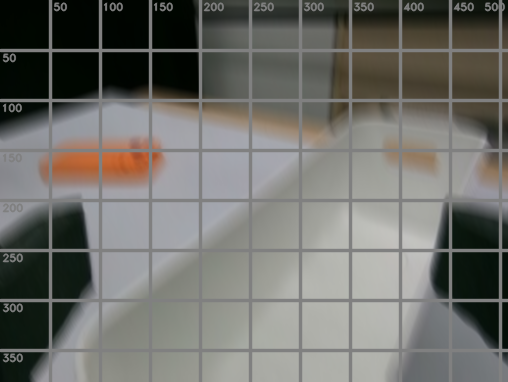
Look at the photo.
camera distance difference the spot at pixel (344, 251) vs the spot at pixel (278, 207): 71mm
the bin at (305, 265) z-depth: 278mm
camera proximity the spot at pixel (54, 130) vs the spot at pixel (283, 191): the spot at pixel (283, 191)
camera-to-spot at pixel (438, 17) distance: 919mm
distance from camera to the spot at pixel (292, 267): 268mm
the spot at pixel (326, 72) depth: 1514mm
